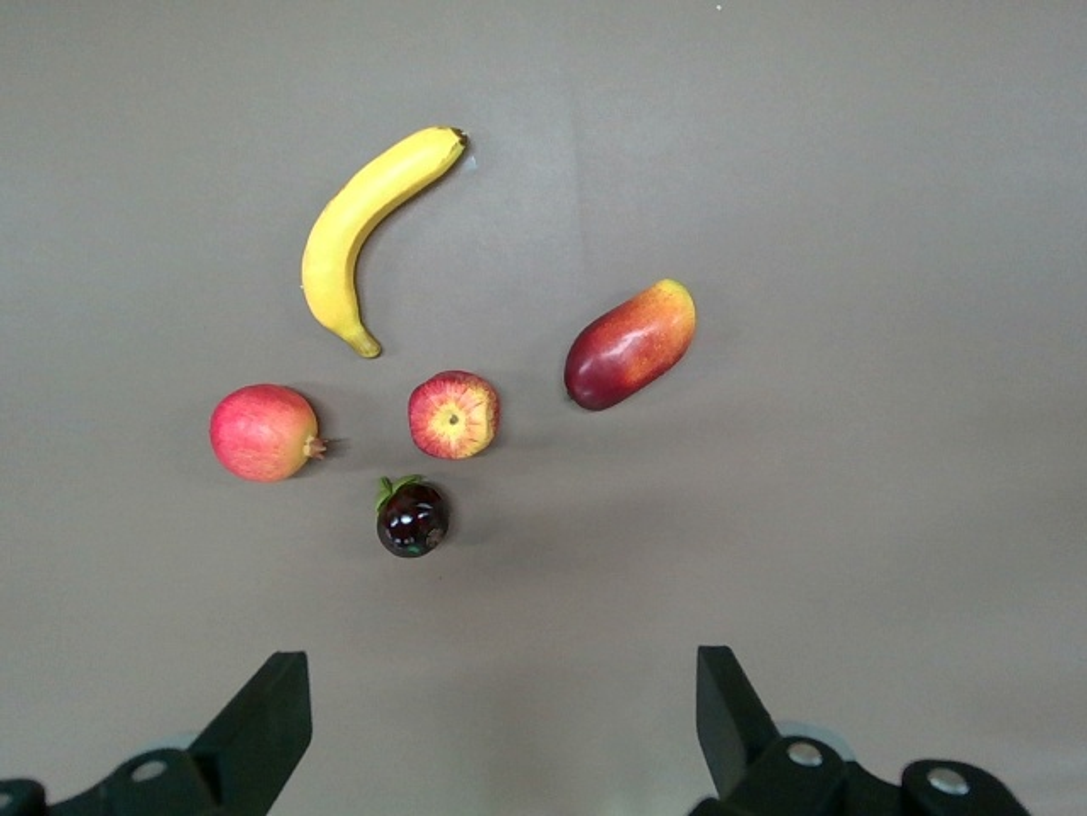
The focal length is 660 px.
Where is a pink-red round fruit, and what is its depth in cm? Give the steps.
Location: (262, 432)
Edge pixels: (216, 456), (312, 408)
Size in pixels = √((312 - 216)² + (456 - 408)²) = 107 px
Actual size ≈ 7.8 cm
Depth = focal length · actual size / size in pixels = 660 · 7.8 / 107 = 48.1 cm
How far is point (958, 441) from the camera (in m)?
0.567
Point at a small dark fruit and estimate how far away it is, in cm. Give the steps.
Location: (413, 509)
Edge pixels: (412, 476), (412, 556)
Size in pixels = 556 - 476 = 80 px
Actual size ≈ 6.5 cm
Depth = focal length · actual size / size in pixels = 660 · 6.5 / 80 = 53.6 cm
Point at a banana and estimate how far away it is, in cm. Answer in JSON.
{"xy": [420, 157], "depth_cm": 48.3}
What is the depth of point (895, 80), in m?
0.509
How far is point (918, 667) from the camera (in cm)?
61.0
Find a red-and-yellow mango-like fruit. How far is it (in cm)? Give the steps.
Location: (632, 344)
Edge pixels: (566, 386), (693, 307)
Size in pixels = √((693 - 566)² + (386 - 307)²) = 150 px
Actual size ≈ 11.5 cm
Depth = focal length · actual size / size in pixels = 660 · 11.5 / 150 = 50.6 cm
